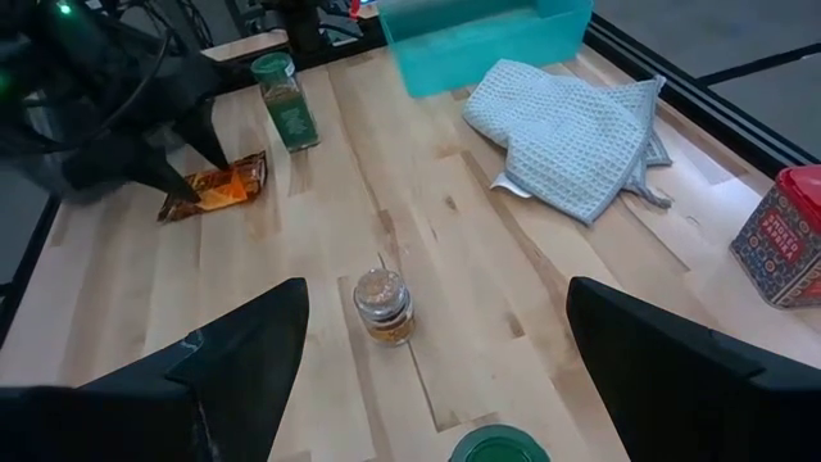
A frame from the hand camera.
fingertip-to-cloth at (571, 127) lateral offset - 6.1 inches to the right
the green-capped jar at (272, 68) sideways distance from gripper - 6.3 inches to the left
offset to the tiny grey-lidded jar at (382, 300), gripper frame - 1.2 inches to the left, then 3.7 inches down, then 6.3 inches forward
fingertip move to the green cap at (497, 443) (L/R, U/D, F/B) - 1.1 inches to the right, then 3.6 inches down, then 1.5 inches forward
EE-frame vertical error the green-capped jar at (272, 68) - 2.4 inches up
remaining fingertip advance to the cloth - 13.3 inches
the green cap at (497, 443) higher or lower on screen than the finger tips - lower
